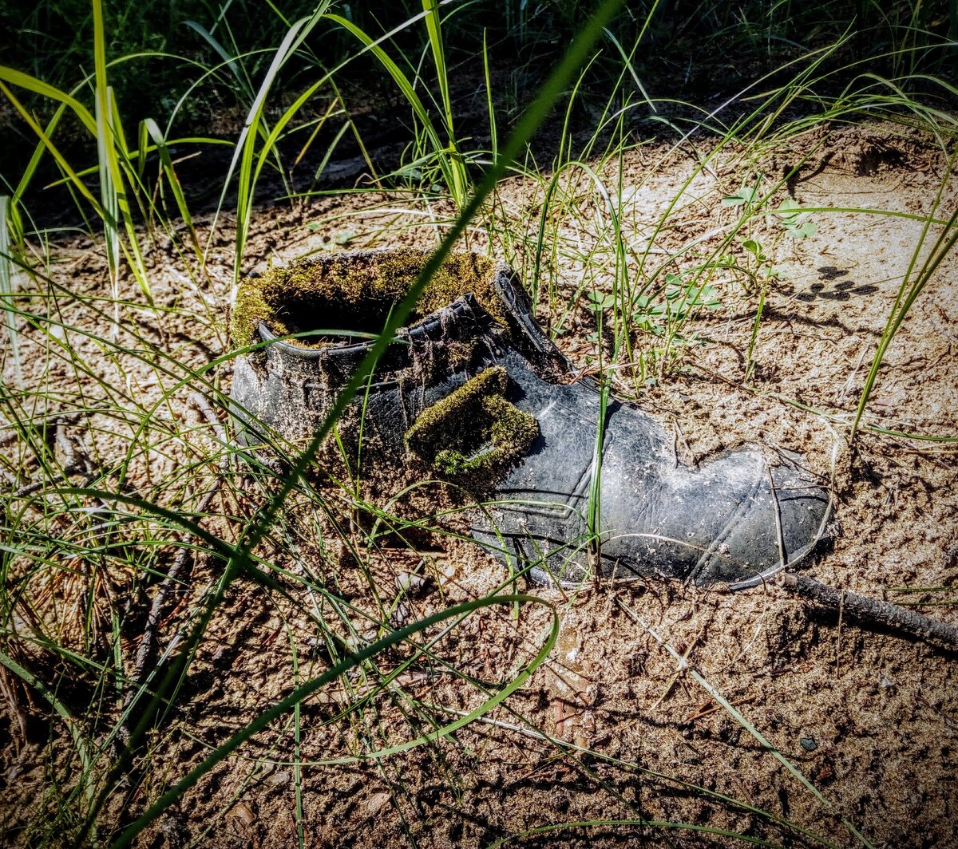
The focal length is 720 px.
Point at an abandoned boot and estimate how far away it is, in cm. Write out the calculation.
Pixel: (508, 427)
Edges: (240, 298), (796, 561)
Span in pixels = √((796 - 240)² + (561 - 298)²) = 615 px
Actual span ≈ 30.0 cm
Depth = focal length × actual span / span in pixels = 720 × 30.0 / 615 = 35.1 cm
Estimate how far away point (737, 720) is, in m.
0.29
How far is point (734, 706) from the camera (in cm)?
29.6
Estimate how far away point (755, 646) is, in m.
0.31
